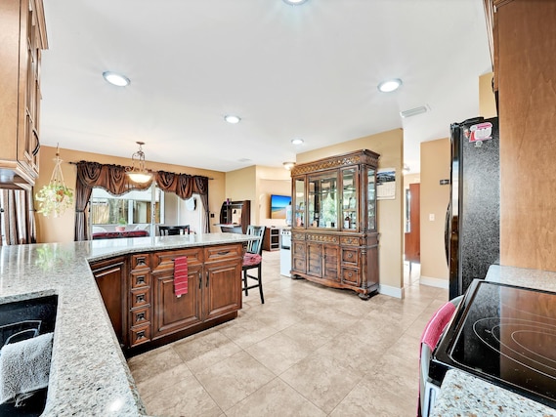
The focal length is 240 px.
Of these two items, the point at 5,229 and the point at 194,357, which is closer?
the point at 194,357

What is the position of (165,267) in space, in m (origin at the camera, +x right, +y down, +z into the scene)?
(-1.00, 0.52, 2.20)

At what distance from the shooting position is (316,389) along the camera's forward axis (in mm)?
1678

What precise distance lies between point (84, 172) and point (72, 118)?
2227mm

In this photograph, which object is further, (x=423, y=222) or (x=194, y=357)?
(x=423, y=222)

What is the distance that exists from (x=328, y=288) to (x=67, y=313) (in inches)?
141

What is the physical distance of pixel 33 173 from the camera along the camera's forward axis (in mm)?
1555

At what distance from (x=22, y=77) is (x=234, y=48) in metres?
1.28

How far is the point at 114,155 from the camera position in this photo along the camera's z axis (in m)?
5.51

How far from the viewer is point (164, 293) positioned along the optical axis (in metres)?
2.20

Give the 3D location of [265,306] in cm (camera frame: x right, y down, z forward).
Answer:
(-16, 125, 313)

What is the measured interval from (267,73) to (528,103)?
181 centimetres

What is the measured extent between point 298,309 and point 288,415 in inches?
62.6

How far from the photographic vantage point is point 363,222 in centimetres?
345

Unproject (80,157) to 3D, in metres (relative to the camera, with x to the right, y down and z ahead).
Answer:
(-4.10, -1.06, 5.15)

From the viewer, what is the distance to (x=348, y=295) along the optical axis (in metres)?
3.56

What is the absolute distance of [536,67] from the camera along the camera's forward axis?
44.6 inches

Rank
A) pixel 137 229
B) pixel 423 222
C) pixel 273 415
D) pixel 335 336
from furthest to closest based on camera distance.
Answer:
pixel 137 229
pixel 423 222
pixel 335 336
pixel 273 415

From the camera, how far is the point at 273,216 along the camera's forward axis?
754 cm

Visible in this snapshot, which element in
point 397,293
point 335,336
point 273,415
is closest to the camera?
point 273,415

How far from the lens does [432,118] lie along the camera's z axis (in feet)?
10.3

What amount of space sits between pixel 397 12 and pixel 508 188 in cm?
123
